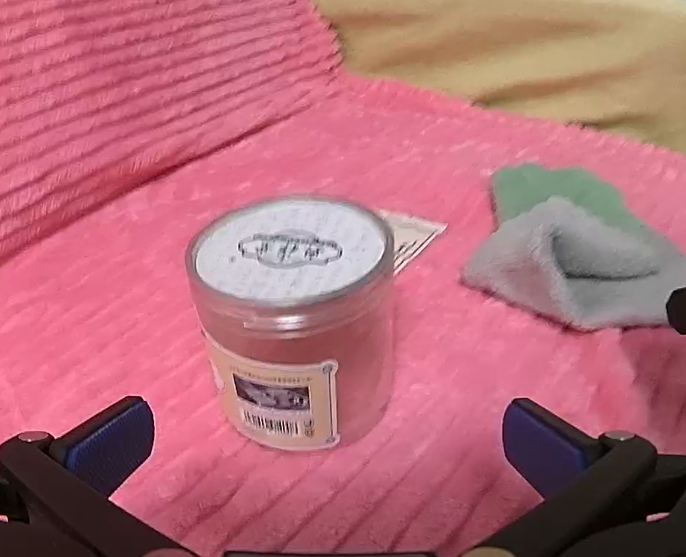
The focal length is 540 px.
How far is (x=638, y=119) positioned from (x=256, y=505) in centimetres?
52.7

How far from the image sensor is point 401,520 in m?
0.205

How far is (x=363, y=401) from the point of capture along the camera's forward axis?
23.2cm

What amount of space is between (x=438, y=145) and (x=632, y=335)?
28.7cm

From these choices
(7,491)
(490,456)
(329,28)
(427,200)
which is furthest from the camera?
(329,28)

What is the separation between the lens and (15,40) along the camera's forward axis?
1.187 feet

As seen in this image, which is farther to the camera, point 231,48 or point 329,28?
point 329,28

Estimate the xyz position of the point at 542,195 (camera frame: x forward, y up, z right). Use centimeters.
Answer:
(36.4, 5.8, 13.9)

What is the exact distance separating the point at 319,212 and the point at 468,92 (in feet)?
1.443

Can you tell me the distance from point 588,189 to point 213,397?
0.930 feet

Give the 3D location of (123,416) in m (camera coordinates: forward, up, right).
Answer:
(0.116, -0.031, -0.050)

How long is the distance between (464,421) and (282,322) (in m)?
0.104

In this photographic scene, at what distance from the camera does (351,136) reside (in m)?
0.537

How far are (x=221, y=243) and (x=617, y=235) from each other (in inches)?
8.70

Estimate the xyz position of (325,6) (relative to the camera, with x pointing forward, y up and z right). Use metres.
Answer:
(0.649, 0.349, -0.022)

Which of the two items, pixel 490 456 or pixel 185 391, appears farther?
pixel 185 391

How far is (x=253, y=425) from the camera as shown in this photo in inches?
9.11

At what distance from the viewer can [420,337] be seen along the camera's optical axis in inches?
11.50

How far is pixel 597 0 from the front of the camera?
0.462 metres

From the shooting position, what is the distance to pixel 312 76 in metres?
0.644

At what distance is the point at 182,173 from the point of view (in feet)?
1.657

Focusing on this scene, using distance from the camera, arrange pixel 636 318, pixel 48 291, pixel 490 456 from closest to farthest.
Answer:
1. pixel 490 456
2. pixel 636 318
3. pixel 48 291

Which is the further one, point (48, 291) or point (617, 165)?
point (617, 165)
